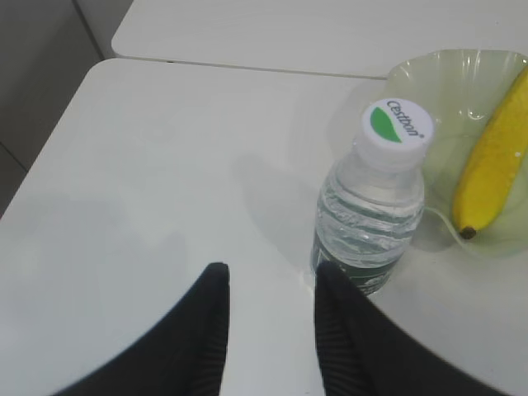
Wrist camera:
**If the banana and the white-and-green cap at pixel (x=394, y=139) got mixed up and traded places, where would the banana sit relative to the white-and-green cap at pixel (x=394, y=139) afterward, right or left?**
Left

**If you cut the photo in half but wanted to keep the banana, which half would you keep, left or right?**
Right

